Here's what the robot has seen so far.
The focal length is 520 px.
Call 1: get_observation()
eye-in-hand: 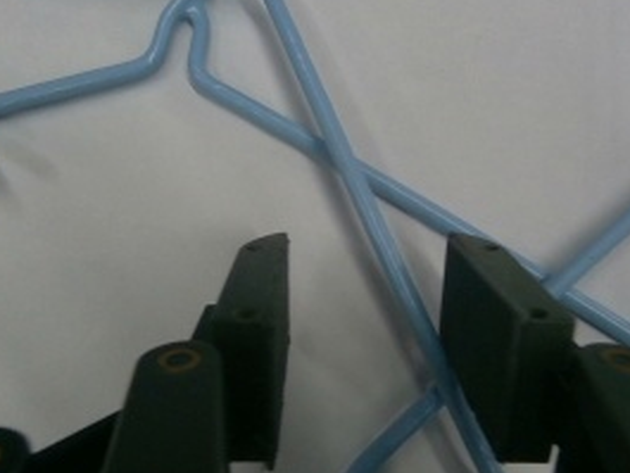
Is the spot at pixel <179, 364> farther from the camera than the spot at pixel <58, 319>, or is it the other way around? The farther one is the spot at pixel <58, 319>.
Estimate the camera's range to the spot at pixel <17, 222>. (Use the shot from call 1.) It's about 122 mm away.
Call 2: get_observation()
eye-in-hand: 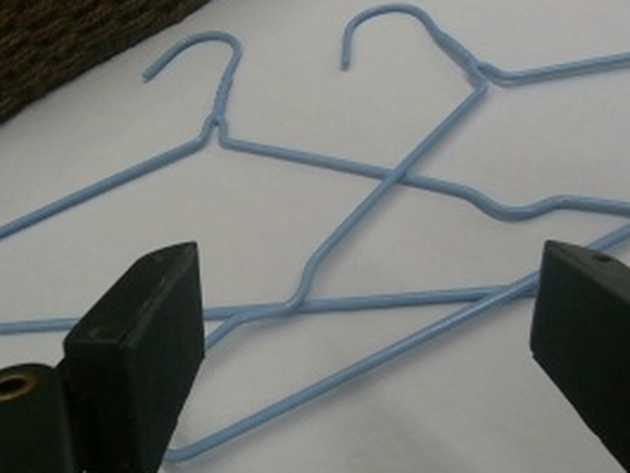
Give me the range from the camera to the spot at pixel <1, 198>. The spot at pixel <1, 198> sits about 279 mm away.
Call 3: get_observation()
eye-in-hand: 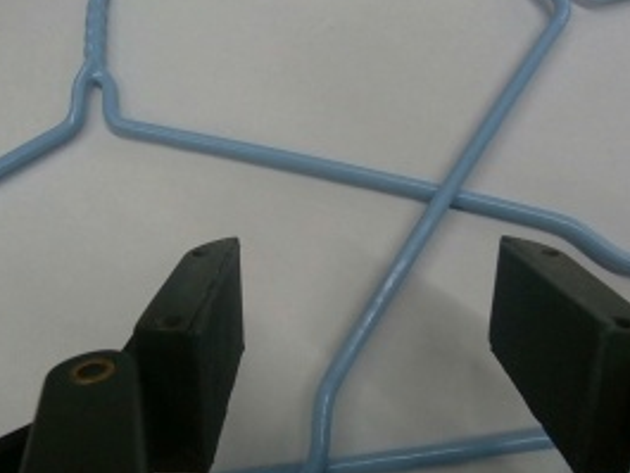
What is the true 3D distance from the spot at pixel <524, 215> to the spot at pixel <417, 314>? I get 38 mm.
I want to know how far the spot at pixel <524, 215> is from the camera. About 131 mm from the camera.
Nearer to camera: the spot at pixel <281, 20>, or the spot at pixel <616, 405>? The spot at pixel <616, 405> sits closer.
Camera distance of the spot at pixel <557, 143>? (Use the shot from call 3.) Roughly 139 mm.
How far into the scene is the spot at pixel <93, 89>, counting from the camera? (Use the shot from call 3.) It's about 157 mm away.
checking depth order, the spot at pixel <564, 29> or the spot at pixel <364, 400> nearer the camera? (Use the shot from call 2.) The closer one is the spot at pixel <364, 400>.
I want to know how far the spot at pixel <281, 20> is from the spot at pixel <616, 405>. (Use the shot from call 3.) Approximately 137 mm.
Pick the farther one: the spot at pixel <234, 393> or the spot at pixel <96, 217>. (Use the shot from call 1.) The spot at pixel <96, 217> is further away.
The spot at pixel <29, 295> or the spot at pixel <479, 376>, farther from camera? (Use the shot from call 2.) The more distant is the spot at pixel <29, 295>.
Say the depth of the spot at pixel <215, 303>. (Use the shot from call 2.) Its depth is about 214 mm.
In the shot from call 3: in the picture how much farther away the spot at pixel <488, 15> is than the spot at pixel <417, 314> Around 27 mm deeper.
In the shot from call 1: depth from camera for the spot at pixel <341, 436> About 111 mm from the camera.
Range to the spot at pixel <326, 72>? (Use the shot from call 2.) 287 mm or so.
